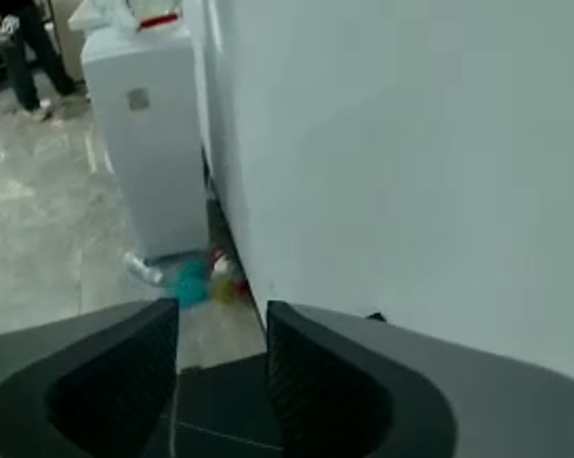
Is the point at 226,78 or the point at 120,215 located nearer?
the point at 226,78

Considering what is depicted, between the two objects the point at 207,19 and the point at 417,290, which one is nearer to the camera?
the point at 417,290

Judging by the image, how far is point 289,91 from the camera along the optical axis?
44.2 centimetres

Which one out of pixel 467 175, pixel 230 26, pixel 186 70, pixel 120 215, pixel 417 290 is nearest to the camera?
pixel 467 175

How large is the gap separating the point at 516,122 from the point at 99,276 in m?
1.345

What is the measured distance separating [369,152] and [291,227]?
12.14 inches

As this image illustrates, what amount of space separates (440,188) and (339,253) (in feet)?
0.735

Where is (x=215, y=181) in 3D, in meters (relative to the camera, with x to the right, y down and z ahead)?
(-0.302, -0.196, 1.321)

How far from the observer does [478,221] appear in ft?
0.735

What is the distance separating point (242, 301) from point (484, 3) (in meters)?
1.146

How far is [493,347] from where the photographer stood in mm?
240

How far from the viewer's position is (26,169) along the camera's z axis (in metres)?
1.439

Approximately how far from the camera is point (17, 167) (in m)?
1.434

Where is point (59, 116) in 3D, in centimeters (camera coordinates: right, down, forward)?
(-159.5, -73.4, 177.7)

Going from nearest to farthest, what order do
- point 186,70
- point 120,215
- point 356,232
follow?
1. point 356,232
2. point 186,70
3. point 120,215

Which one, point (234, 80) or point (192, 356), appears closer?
point (234, 80)

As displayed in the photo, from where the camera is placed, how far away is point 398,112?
261 millimetres

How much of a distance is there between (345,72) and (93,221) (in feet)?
4.543

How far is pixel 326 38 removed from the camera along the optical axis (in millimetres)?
312

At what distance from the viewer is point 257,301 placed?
111.6 centimetres

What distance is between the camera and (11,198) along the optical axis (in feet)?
4.260

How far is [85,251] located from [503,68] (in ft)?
4.772

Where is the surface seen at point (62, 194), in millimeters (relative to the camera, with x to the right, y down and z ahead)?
(-1138, -130, 1371)
